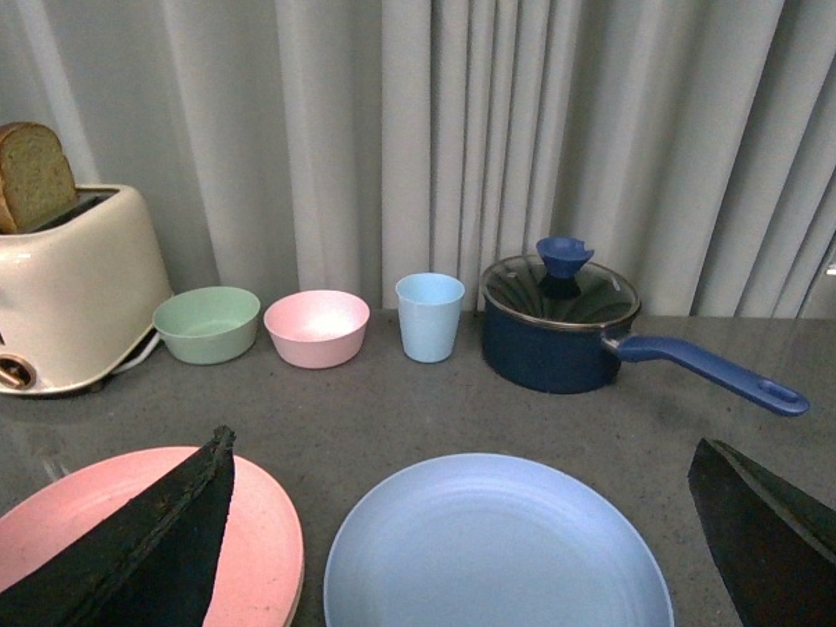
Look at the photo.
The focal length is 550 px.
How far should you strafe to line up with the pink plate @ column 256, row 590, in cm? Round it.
11 centimetres to the left
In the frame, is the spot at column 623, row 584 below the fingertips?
yes
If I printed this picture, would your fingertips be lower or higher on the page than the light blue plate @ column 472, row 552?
higher
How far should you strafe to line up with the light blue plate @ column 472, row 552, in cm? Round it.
3 centimetres to the right
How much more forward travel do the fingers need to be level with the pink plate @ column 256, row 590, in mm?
149 millimetres
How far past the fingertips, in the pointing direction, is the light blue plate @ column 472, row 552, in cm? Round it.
19 centimetres
